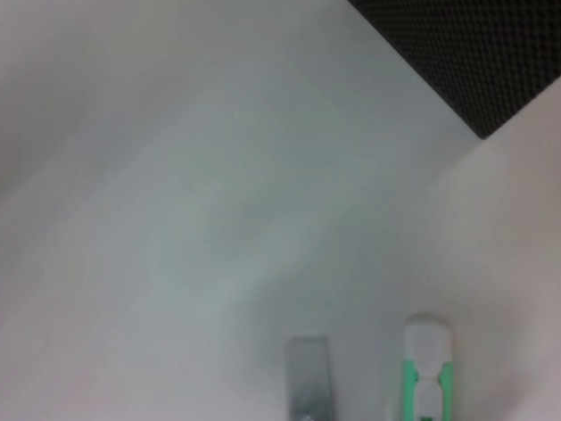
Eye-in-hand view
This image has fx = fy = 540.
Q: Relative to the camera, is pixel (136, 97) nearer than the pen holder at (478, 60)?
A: no
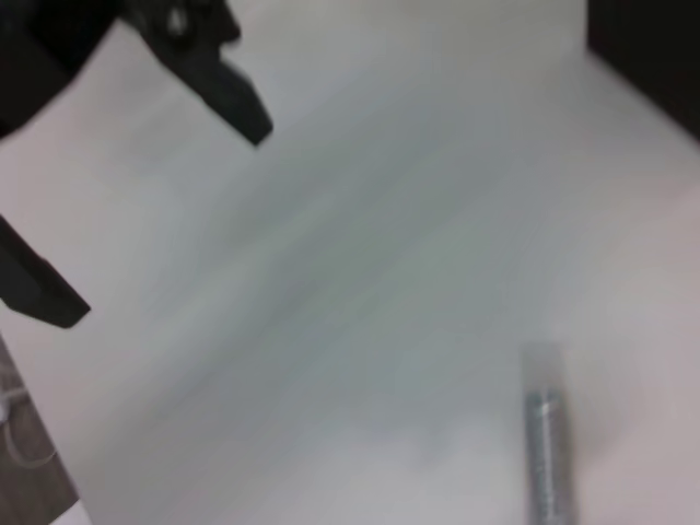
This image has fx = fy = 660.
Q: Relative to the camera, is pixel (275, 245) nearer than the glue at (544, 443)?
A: no
